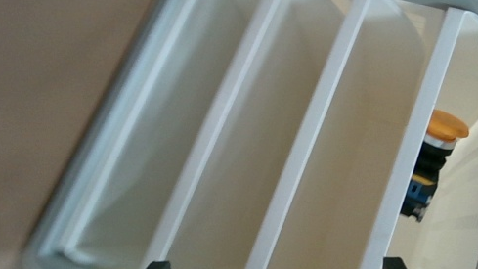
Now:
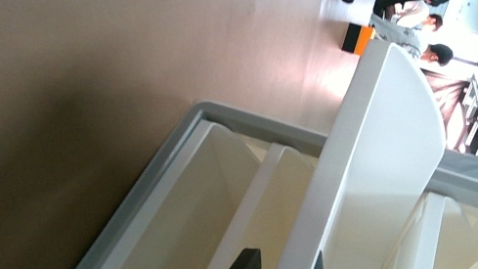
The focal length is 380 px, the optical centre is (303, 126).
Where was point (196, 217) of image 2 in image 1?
[218, 58]
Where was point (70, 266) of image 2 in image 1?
[98, 99]
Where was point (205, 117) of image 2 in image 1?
out of view
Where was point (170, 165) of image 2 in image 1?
[175, 3]
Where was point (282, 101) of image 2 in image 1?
out of view
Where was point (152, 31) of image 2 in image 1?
out of view
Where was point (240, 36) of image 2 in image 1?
out of view
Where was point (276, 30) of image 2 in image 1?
out of view
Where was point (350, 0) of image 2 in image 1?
out of view
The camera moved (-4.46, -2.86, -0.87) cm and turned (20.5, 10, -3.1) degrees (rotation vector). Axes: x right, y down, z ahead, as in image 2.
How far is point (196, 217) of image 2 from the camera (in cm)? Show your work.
Match in image 1: (218, 58)
Lens distortion: small
Corrected for the turn = (218, 58) rotated by (-20.5, -10, 3.1) degrees = (145, 189)
Disparity in x = 145 - 196 = -51 px
Pixels from centre = 145 - 303 = -158 px
Depth = (focal length × move right - pixels from centre × move ahead) / disparity = (380 × (-4.46) - (-158) × (-0.87)) / (-51) = (-1694.8 - 137.46) / (-51) = -1832.26 / (-51) = 35.9 cm
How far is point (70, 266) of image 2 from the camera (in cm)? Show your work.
Match in image 1: (98, 99)
Lens distortion: small
Corrected for the turn = (98, 99) rotated by (-20.5, -10, 3.1) degrees = (-10, 229)
Disparity in x = -10 - 70 = -80 px
Pixels from centre = -10 - 303 = -313 px
Depth = (focal length × move right - pixels from centre × move ahead) / disparity = (380 × (-4.46) - (-313) × (-0.87)) / (-80) = (-1694.8 - 272.31) / (-80) = -1967.11 / (-80) = 24.6 cm
